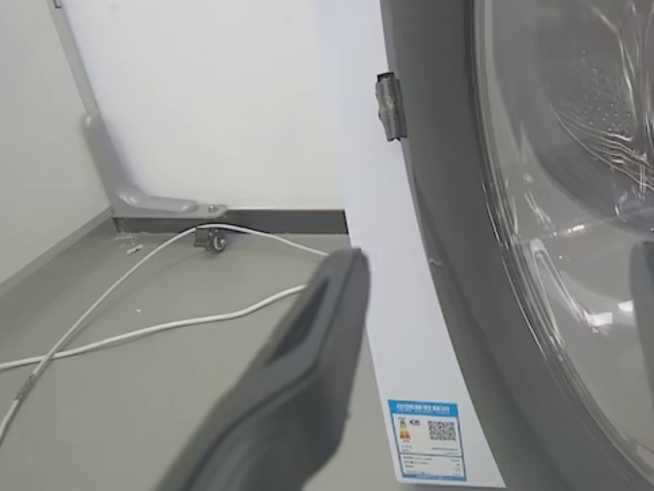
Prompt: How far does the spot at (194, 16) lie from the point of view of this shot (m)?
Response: About 1.198m.

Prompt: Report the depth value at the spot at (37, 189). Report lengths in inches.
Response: About 50.4in.

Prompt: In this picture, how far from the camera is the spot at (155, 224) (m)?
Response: About 1.420m.

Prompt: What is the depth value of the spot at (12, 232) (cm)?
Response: About 124.6cm.

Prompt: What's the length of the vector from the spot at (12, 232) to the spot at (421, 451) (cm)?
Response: About 84.5cm.

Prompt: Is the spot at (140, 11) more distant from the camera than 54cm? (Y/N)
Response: Y.

